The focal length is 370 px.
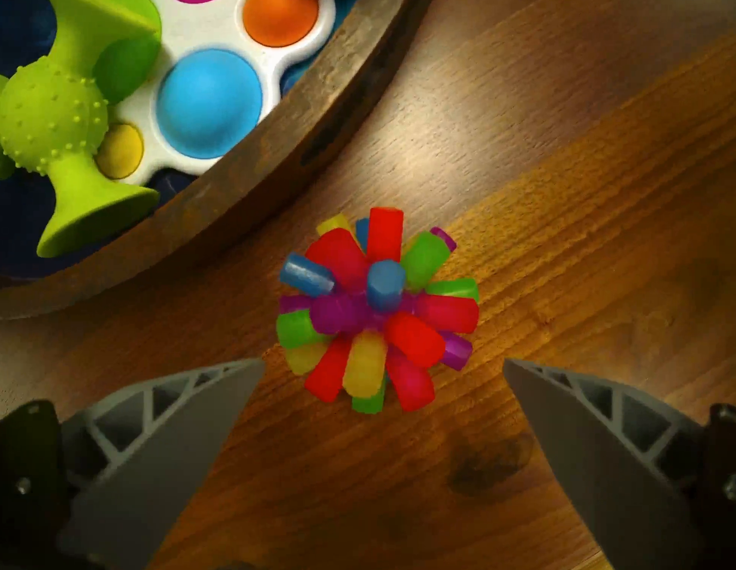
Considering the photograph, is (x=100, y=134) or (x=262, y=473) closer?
(x=100, y=134)

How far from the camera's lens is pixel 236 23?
0.141 m

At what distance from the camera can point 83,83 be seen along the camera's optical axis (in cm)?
11.7

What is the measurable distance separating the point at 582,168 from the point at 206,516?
268 millimetres

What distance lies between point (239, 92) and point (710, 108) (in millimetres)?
240

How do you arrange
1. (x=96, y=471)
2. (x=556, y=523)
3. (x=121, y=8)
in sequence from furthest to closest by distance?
(x=556, y=523) > (x=121, y=8) > (x=96, y=471)

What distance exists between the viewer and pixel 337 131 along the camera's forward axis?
141 mm

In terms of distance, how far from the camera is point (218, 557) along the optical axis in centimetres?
19.4

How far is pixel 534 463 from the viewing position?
0.181 m

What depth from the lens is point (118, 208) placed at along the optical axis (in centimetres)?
13.4

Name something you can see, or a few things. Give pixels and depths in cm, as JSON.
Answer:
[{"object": "round tray", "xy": [344, 61], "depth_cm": 11.4}, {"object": "lime-green suction-cup toy", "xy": [51, 120], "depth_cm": 11.0}, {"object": "white pop-bubble toy", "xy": [224, 61], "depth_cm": 14.0}]

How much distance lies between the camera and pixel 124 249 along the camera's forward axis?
4.91 inches

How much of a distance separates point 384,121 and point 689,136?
160 millimetres

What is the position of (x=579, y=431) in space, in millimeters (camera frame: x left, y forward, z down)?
(-46, 75, 32)

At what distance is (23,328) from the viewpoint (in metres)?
0.183

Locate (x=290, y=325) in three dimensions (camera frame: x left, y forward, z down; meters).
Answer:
(0.025, 0.118, 0.013)

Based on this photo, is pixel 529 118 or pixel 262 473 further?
pixel 262 473

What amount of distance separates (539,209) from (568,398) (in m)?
0.113
